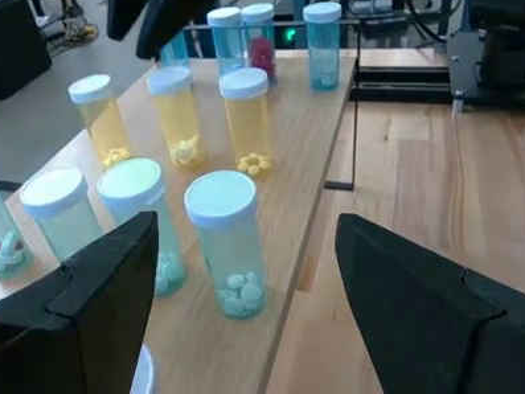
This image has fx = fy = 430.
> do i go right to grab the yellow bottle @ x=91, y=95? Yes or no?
No
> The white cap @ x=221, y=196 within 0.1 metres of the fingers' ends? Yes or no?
Yes
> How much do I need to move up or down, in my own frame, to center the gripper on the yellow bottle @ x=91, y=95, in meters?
0.004 metres up
